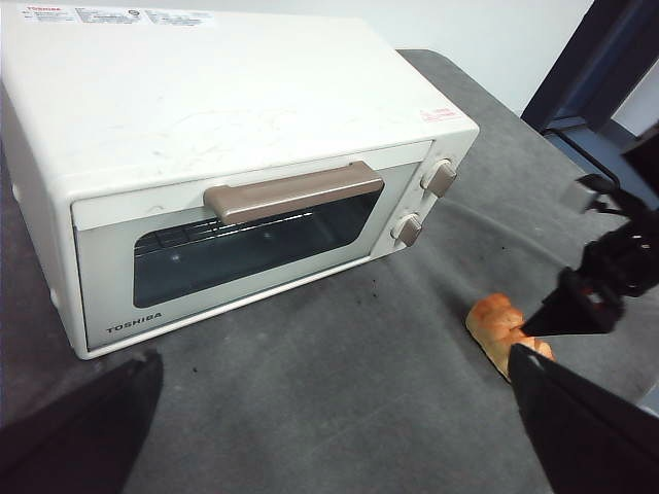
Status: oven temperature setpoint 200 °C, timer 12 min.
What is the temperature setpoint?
The temperature setpoint is 200 °C.
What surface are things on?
They are on a dark grey surface.
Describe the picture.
A white Toshiba toaster oven sits on a dark grey surface, with a bread roll to its right next to a black robotic gripper.
The bread seen at x=500, y=327 nearer to the lens than point x=94, y=115?
No.
Depth estimate for point x=355, y=107, please. Give it in inches. Just the number.
15.1
Now find how far point x=151, y=465 is from the bread seen at x=500, y=327. Give it in inches. Just the number.
13.9
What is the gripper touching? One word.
Bread
